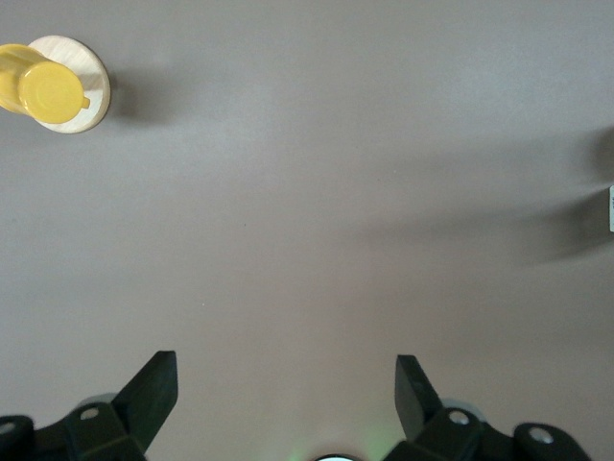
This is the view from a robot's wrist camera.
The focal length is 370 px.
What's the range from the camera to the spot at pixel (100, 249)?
That's 23.6 in.

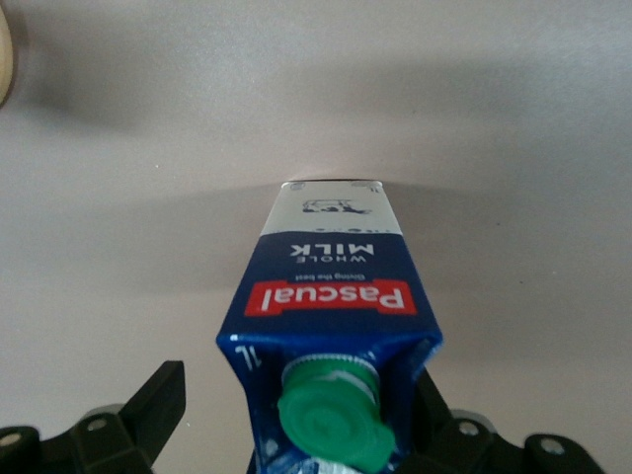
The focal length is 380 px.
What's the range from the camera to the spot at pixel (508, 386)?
That's 14.2 in.

